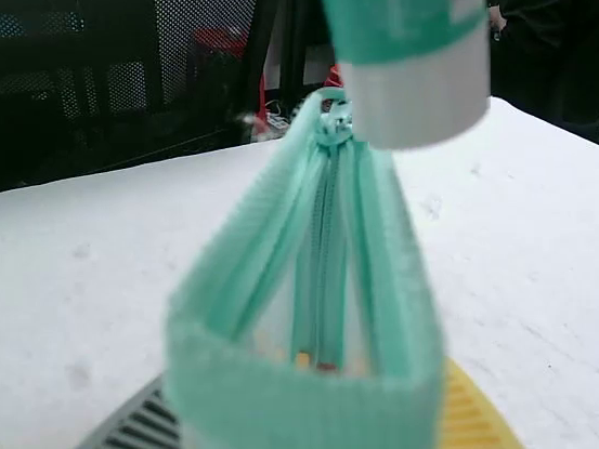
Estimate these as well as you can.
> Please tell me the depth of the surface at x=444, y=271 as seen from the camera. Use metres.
0.400 metres
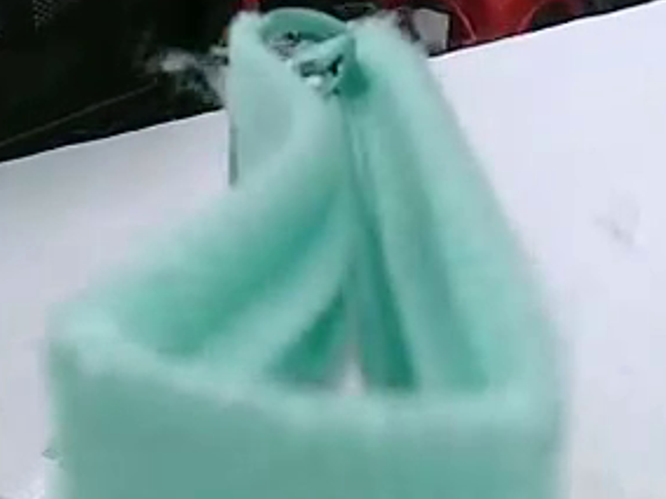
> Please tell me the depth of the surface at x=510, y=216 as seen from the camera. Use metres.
0.476 metres
